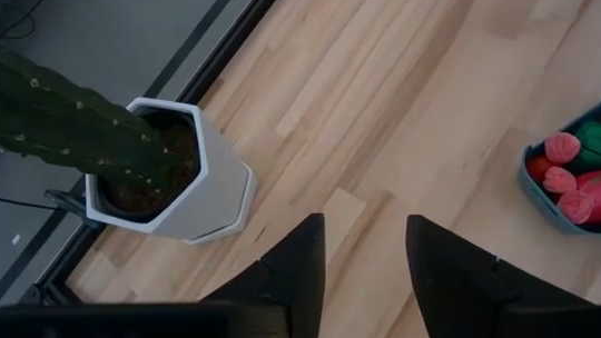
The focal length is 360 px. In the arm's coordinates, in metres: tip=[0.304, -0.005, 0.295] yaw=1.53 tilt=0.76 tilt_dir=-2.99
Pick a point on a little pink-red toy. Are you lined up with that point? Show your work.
Little pink-red toy: pixel (561, 143)
Spot straight below the gripper: (393, 295)
Offset right in the picture ~ 0.172 m
Offset up in the picture ~ 0.133 m
Picture right, in the arm's axes = (cos(yaw), sin(yaw)) = (cos(1.53), sin(1.53)) = (0.041, 0.999)
Picture up, in the arm's axes = (-sin(yaw), cos(yaw)) = (-0.999, 0.041)
Move = offset right * picture right + offset up * picture up = 0.172 * (0.041, 0.999) + 0.133 * (-0.999, 0.041) = (-0.126, 0.177) m
Target = tip + move = (0.304, -0.005) + (-0.126, 0.177) = (0.178, 0.172) m
Length of the move = sqrt((-0.126)**2 + 0.177**2) = 0.217 m
Lined up (within 0.02 m)? 0.217 >= 0.02, so no
